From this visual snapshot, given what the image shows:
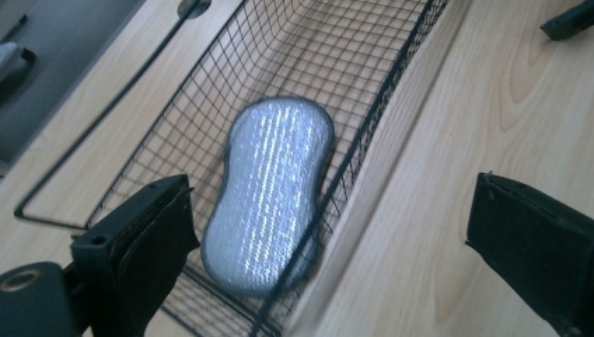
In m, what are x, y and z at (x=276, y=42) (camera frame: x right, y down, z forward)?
(-0.022, -0.136, 0.330)

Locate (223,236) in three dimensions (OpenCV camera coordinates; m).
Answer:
(-0.057, 0.052, 0.236)

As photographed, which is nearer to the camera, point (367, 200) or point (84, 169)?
point (367, 200)

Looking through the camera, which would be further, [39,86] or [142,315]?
[39,86]

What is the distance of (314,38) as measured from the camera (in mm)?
320

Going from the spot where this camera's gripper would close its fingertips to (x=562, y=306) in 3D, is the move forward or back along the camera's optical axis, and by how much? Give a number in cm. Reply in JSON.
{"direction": "back", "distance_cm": 4.9}

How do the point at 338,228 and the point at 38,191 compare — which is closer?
the point at 338,228

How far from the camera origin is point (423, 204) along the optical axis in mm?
235

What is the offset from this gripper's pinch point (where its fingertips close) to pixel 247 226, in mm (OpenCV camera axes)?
(-48, 37, 120)

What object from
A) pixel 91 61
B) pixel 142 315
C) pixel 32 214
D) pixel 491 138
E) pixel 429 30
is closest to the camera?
pixel 142 315

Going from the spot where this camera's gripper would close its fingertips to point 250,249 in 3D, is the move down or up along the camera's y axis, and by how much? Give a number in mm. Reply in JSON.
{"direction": "down", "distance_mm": 52}

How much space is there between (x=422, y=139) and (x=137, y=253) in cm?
24.0

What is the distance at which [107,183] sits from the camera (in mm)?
320

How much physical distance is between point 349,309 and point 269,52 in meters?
0.259

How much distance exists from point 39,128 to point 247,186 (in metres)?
1.488

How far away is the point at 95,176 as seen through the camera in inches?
12.86

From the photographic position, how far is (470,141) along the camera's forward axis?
24.5cm

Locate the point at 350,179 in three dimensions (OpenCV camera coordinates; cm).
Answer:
(4.5, 0.9, 25.6)

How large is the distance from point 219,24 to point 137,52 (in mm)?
111

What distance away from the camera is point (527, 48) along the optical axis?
26.1cm

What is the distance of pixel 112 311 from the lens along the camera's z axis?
59mm

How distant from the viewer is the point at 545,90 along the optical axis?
24.5 cm

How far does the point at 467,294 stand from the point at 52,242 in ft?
1.254

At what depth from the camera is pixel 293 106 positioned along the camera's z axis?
0.266m

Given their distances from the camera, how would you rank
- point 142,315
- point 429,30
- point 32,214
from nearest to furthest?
point 142,315 < point 429,30 < point 32,214

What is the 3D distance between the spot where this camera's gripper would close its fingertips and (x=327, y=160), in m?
0.148
